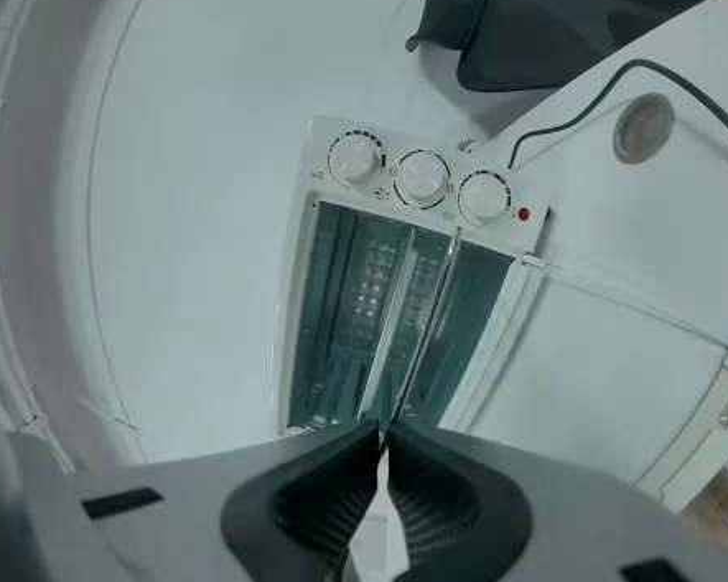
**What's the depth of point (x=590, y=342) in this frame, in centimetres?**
14 cm

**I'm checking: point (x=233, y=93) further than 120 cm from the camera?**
No

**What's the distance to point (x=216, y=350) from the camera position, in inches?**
32 in

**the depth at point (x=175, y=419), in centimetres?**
97 cm

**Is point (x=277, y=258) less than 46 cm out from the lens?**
No

